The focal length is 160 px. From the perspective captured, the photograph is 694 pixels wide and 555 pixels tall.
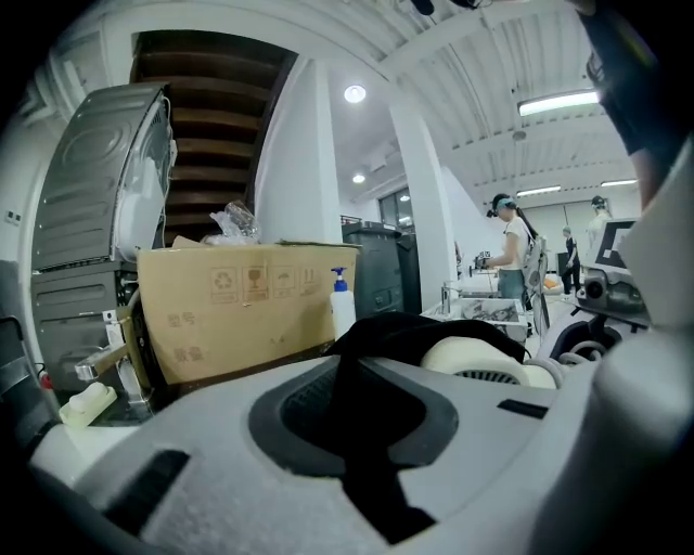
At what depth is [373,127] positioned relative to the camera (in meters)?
2.188

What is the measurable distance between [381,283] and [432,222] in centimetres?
62.2

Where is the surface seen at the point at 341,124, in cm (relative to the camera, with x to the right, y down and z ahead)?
(-13.4, -253.0, 212.8)

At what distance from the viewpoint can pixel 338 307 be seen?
347 mm

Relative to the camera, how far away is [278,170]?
1.147 meters

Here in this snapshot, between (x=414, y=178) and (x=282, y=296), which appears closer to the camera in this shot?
(x=282, y=296)

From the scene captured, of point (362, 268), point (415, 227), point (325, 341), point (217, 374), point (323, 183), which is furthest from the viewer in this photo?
point (415, 227)

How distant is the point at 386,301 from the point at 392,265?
27.1cm

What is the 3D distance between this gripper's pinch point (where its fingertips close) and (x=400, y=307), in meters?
1.153

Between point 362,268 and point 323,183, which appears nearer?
point 323,183

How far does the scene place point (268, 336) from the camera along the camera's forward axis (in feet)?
1.096

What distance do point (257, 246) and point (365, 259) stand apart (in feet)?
2.483

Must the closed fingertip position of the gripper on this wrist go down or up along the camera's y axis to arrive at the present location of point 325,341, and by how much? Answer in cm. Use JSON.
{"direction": "down", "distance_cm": 13.2}

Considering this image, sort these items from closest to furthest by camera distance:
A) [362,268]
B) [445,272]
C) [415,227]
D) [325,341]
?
[325,341] → [362,268] → [445,272] → [415,227]

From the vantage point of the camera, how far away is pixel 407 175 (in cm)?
121.9

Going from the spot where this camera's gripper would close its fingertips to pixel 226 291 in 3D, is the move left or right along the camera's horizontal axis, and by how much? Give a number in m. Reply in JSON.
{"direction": "left", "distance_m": 0.246}

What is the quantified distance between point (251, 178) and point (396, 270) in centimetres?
175.5

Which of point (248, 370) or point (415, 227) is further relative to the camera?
point (415, 227)

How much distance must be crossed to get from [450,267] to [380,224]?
60.4cm

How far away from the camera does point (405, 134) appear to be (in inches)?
45.45

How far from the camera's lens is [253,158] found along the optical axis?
1286 mm

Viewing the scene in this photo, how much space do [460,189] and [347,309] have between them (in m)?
4.864

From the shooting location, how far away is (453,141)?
1.805m

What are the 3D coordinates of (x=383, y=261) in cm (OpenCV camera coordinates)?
(23.2, -9.8, 109.0)

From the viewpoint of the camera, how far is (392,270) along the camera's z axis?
114.7 cm

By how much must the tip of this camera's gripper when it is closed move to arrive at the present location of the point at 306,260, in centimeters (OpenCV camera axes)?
(-10.8, -9.0, 26.4)

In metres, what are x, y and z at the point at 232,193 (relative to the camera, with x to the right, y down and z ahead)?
(-1.337, -0.953, 1.527)
